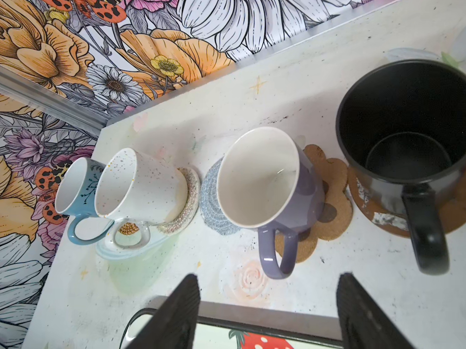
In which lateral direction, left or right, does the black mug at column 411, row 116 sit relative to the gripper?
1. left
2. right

2.

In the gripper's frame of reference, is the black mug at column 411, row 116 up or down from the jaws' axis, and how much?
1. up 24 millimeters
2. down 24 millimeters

1.

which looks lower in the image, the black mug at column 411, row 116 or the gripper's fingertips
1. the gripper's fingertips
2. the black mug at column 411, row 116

1.

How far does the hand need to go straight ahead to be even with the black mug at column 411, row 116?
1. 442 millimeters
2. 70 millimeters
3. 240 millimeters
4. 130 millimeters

4.

